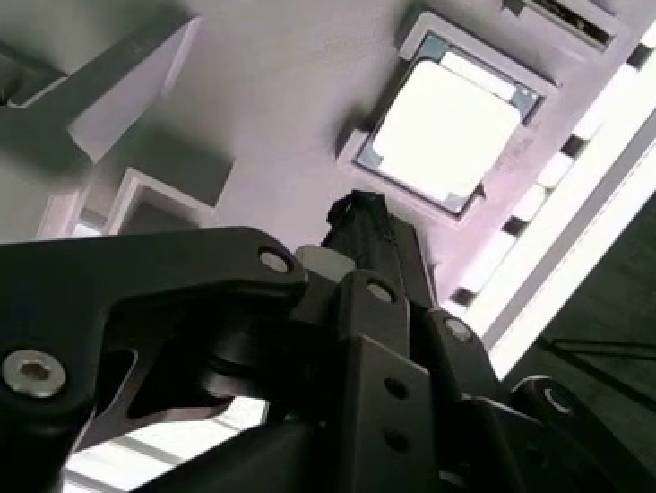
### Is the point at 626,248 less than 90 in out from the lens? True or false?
true

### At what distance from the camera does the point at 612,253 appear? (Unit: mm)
1236 mm.

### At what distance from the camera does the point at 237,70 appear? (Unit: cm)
It's 26.8 cm away.

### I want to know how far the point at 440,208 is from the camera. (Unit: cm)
It's roughly 27.7 cm from the lens.

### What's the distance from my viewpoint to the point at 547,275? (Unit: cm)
Close to 31.1 cm.

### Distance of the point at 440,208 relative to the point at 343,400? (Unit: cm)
Just about 19.5 cm.

